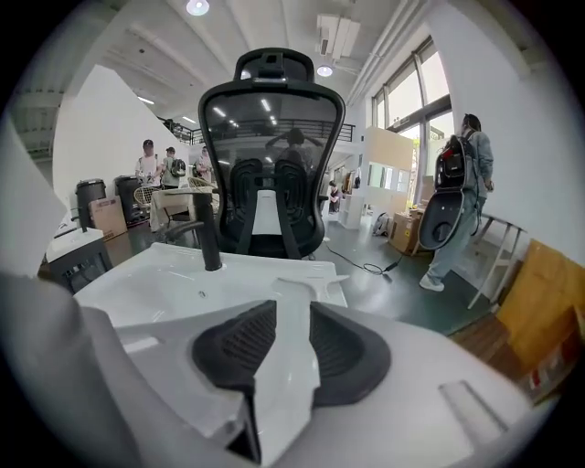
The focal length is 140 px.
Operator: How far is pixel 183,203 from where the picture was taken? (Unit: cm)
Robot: I'd say 114.3 centimeters.
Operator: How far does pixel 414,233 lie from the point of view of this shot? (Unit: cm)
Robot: It's roughly 148.5 centimeters from the lens.
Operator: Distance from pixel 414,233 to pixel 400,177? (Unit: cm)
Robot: ~148.8 centimeters
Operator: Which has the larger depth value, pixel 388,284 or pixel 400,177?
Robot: Probably pixel 400,177.
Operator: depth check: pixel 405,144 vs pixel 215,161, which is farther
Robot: Pixel 405,144 sits farther back.
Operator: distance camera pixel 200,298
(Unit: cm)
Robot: About 24.0 centimeters from the camera.
